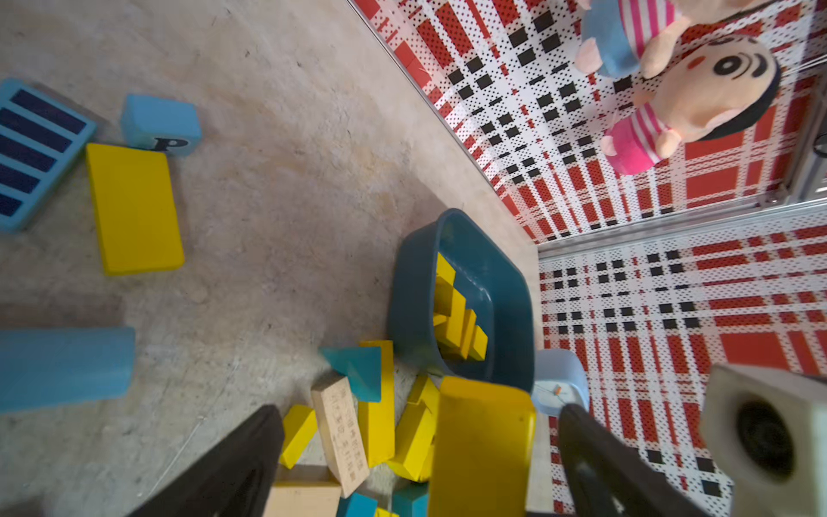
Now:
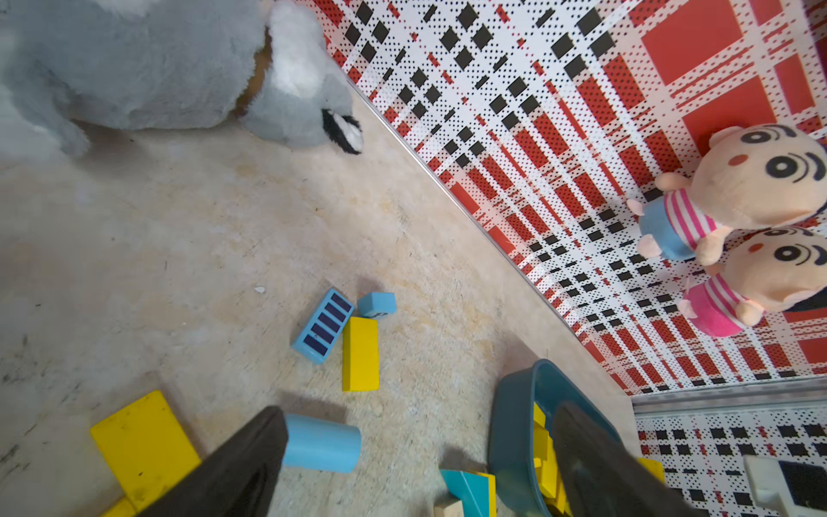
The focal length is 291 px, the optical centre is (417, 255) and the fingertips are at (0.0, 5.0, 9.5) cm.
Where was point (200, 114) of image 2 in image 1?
out of view
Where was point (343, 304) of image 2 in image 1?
[58, 116]
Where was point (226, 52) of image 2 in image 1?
out of view
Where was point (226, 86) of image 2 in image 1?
out of view
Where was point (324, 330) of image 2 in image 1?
[5, 167]
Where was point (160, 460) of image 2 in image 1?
out of view
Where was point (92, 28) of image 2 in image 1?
out of view
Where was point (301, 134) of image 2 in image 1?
out of view
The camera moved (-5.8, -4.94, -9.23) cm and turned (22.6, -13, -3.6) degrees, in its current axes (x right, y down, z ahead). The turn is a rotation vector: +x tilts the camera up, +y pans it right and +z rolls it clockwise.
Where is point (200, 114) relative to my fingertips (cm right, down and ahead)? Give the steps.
In image 1: out of view, so can't triangulate
Depth ≈ 22.2 cm
Right of the camera ≈ -16.7 cm
Down from the camera ≈ -10.1 cm
From the fingertips = (right, down, depth) - fingertips = (-16.7, -10.1, 22.2) - (0.0, 5.0, 9.5) = (-16.7, -15.1, 12.7) cm
Would closing now pinch that exact spot? no
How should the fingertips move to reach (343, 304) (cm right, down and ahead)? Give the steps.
In image 1: (58, 116)
Lens distortion: small
With the camera's turn undone = (58, 116) rotated by (-22.6, 13, 3.6) degrees = (215, 239)
Shift in x = 215 - 343 = -128 px
Pixels from centre = 215 - 417 = -202 px
Depth = (focal length * move right - pixels from centre * move ahead) / shift = (291 * (-5.8) - (-202) * (-9.23)) / (-128) = (-1687.8 - 1864.46) / (-128) = -3552.26 / (-128) = 27.8 cm
Right of the camera ≈ -7.1 cm
Down from the camera ≈ 4.4 cm
From the fingertips = (right, down, depth) - fingertips = (-7.1, 4.4, 27.8) - (0.0, 5.0, 9.5) = (-7.1, -0.6, 18.3) cm
Would closing now pinch that exact spot? no
